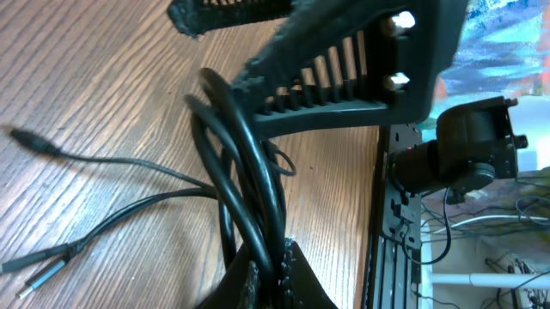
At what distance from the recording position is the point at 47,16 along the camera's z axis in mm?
274

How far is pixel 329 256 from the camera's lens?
33.3 centimetres

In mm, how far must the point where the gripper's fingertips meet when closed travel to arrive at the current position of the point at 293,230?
234

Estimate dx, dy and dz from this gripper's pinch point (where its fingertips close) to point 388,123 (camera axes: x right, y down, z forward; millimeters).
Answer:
(43, -46, 10)

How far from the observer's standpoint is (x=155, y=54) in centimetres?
31.5

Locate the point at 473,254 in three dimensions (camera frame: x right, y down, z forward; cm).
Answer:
(125.5, 63.2, 175.1)

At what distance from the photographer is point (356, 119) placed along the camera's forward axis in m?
0.102

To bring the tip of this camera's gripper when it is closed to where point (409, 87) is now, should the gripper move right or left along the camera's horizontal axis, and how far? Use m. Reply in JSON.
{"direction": "right", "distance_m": 0.046}

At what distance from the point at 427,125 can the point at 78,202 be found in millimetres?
507

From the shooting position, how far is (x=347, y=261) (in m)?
0.342

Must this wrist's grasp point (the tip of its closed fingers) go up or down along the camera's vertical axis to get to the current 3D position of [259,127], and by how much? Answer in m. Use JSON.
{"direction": "up", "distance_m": 0.043}

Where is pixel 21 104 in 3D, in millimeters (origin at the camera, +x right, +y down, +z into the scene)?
(-222, -44, 241)

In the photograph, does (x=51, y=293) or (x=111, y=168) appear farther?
(x=111, y=168)

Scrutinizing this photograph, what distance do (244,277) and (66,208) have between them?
0.235m

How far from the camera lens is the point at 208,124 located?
0.294 ft

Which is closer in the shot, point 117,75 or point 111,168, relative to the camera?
point 111,168

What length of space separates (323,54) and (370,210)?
13.42 inches

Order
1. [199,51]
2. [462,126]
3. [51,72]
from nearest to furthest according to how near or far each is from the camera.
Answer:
[51,72]
[462,126]
[199,51]

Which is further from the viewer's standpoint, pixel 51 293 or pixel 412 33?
pixel 51 293

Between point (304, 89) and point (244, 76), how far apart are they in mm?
23

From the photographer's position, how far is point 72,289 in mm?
216

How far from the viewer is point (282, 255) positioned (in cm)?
8.4

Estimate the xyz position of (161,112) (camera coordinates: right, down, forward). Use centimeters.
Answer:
(-12.1, -4.6, 29.7)

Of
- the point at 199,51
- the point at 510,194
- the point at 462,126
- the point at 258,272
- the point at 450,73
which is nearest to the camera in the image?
the point at 258,272

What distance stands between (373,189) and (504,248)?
2.159 meters

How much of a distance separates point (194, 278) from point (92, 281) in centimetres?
8.2

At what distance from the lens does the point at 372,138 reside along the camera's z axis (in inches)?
17.20
